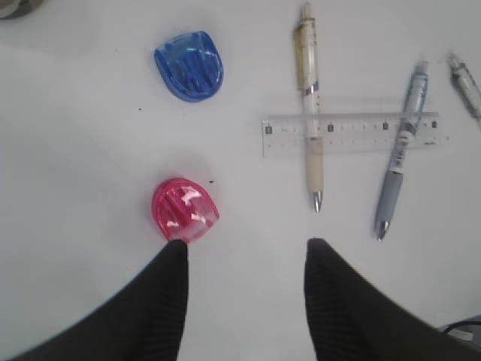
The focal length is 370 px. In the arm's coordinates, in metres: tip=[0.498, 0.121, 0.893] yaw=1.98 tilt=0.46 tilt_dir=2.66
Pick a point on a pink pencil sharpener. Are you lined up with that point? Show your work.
Pink pencil sharpener: pixel (186, 210)
Spot straight below the gripper: (178, 204)
Gap right in the picture ≈ 0.005 m
Gap up in the picture ≈ -0.004 m
Picture right, in the arm's axes = (cos(yaw), sin(yaw)) = (cos(1.98), sin(1.98)) = (-0.398, 0.917)
Picture up, in the arm's axes = (-sin(yaw), cos(yaw)) = (-0.917, -0.398)
Move = gap right · picture right + gap up · picture up = 0.005 · (-0.398, 0.917) + (-0.004) · (-0.917, -0.398) = (0.002, 0.006) m
Target = tip + move = (0.498, 0.121) + (0.002, 0.006) = (0.500, 0.127) m
Length of the move = √(0.002² + 0.006²) = 0.006 m
Lined up (within 0.02 m)? 0.006 < 0.02, so yes
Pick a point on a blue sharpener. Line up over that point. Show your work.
Blue sharpener: pixel (189, 65)
Spot straight below the gripper: (178, 204)
Gap right in the picture ≈ 0.007 m
Gap up in the picture ≈ 0.084 m
Picture right, in the arm's axes = (cos(yaw), sin(yaw)) = (cos(1.98), sin(1.98)) = (-0.398, 0.917)
Picture up, in the arm's axes = (-sin(yaw), cos(yaw)) = (-0.917, -0.398)
Move = gap right · picture right + gap up · picture up = 0.007 · (-0.398, 0.917) + 0.084 · (-0.917, -0.398) = (-0.080, -0.027) m
Target = tip + move = (0.498, 0.121) + (-0.080, -0.027) = (0.418, 0.094) m
Length of the move = √((-0.080)² + (-0.027)²) = 0.084 m
Lined up before the move (within 0.02 m)? 0.084 ≥ 0.02, so no
